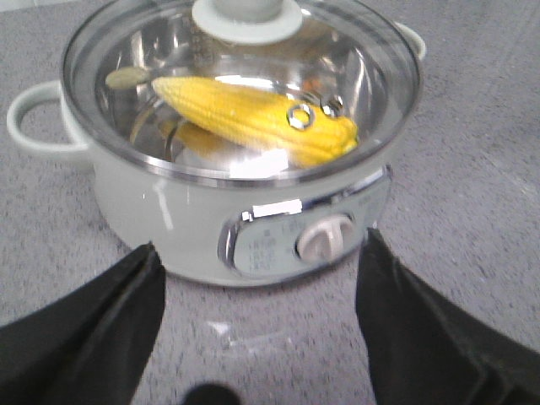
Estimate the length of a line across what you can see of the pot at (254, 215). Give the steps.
True span ~ 22.1 cm
Edge pixels: (17, 143), (398, 143)
Span in the image = 398 - 17 = 381 px
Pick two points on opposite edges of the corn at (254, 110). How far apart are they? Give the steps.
True span ~ 4.5 cm
Edge pixels: (242, 145), (262, 91)
Span in the image = sqrt((262 - 242)**2 + (145 - 91)**2) = 58 px
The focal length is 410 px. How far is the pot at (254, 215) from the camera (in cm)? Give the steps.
Depth = focal length * true span / span in the image = 410 * 22.1 / 381 = 23.8 cm
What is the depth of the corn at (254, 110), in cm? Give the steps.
Depth = focal length * true span / span in the image = 410 * 4.5 / 58 = 31.8 cm
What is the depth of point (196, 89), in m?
0.334
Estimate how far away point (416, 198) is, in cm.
38.9
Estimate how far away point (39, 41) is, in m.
0.517
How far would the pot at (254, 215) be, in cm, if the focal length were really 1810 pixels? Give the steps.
Depth = focal length * true span / span in the image = 1810 * 22.1 / 381 = 105.0 cm
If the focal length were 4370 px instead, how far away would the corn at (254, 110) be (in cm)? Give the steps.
Depth = focal length * true span / span in the image = 4370 * 4.5 / 58 = 339.1 cm
